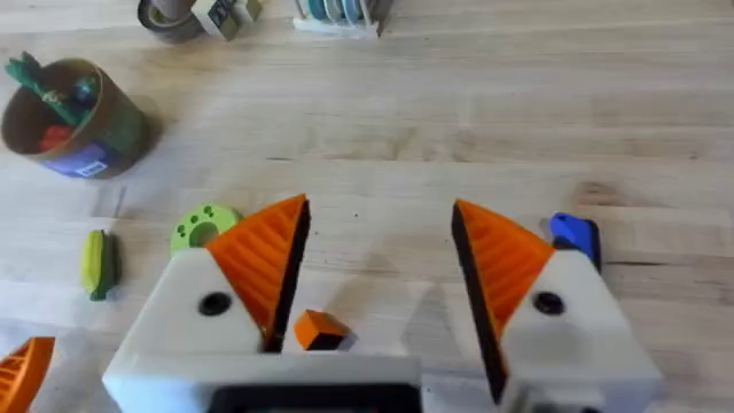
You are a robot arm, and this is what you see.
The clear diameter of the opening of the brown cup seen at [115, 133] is 128 mm.
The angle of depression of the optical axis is 66°.
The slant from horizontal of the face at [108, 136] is 87°.
